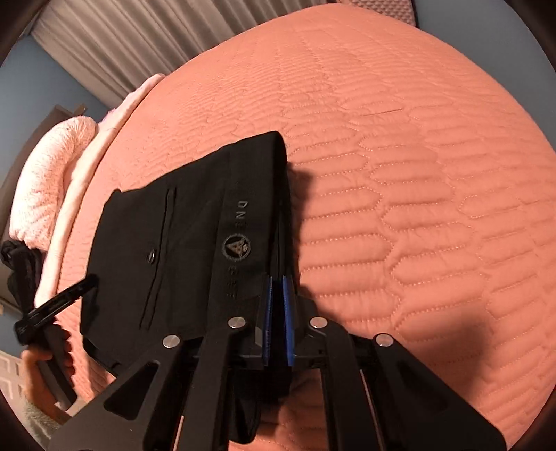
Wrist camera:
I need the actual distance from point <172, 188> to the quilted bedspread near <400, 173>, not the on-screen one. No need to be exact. 191 millimeters
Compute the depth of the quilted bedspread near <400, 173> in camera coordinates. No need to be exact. 135 millimeters
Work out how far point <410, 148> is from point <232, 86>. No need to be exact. 334 millimeters
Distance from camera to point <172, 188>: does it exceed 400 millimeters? Nope
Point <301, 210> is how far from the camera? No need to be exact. 153 millimeters
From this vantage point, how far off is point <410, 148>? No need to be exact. 140 millimeters
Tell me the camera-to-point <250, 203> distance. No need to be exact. 134 millimeters
